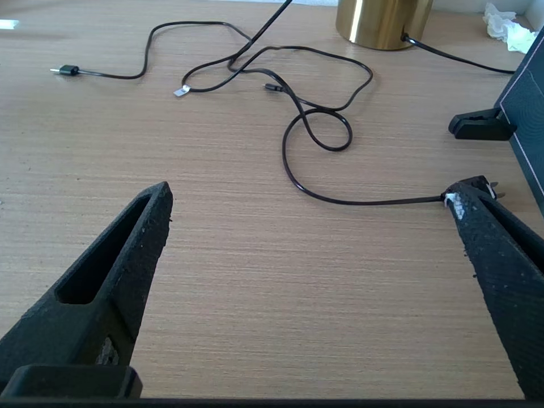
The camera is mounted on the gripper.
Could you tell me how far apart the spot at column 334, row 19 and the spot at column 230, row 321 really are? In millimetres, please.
444 mm.

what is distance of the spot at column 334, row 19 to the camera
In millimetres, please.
520 mm.

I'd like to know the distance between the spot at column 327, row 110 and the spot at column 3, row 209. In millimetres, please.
322 mm.

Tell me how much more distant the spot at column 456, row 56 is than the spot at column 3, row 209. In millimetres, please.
144 mm.

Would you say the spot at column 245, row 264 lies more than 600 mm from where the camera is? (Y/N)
N.

